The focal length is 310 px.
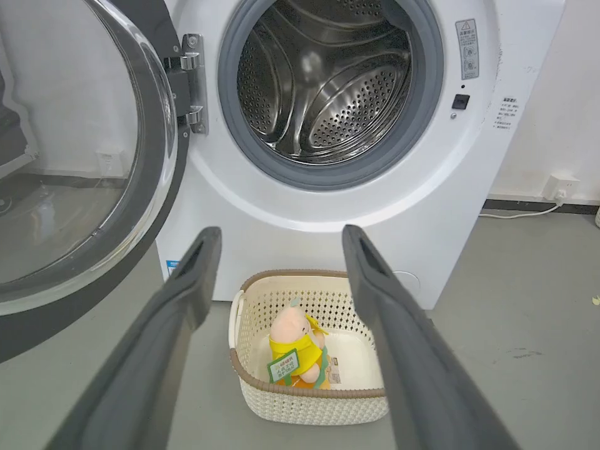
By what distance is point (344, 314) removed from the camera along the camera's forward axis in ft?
2.163

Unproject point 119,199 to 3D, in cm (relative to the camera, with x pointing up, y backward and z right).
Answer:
(3.2, -36.2, -22.1)

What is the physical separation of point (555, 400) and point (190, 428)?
2.251 feet

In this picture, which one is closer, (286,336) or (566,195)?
(286,336)

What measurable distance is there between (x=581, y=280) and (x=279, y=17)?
3.626 feet

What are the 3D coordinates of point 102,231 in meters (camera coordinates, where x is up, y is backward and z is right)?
(-0.008, -0.349, -0.233)

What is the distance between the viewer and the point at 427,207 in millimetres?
559

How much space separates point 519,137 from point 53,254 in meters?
1.299

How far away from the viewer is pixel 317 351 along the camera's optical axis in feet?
1.659

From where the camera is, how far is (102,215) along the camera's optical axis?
34.9 centimetres

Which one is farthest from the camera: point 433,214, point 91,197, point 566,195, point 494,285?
point 566,195

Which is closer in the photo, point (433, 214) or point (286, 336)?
point (286, 336)

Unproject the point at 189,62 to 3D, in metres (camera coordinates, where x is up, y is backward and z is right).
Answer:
(0.225, -0.409, -0.153)

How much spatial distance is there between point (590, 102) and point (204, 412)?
1.436 m

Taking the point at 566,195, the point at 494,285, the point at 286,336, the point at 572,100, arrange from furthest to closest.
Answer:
the point at 566,195 > the point at 572,100 > the point at 494,285 > the point at 286,336

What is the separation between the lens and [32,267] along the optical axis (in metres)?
0.284

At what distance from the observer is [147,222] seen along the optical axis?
327 millimetres

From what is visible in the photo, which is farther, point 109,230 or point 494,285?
point 494,285

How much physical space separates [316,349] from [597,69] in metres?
1.235

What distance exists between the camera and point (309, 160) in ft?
1.868

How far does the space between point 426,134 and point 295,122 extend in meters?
0.439

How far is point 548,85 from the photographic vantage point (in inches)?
37.76

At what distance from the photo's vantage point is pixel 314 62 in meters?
0.778
